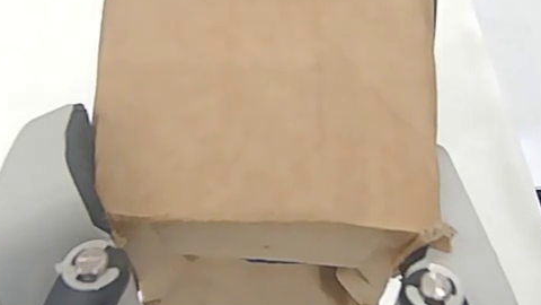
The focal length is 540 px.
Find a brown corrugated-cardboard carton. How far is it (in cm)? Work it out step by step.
Pixel: (268, 70)
Opposite edges: (96, 99), (435, 99)
Size in pixels = 435 - 96 = 339 px
Physical size: about 7.1 cm
Distance from the camera = focal length * physical size / size in pixels = 540 * 7.1 / 339 = 11.3 cm
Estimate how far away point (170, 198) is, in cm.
10.0
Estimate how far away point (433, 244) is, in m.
0.10
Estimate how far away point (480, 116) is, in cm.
49.1
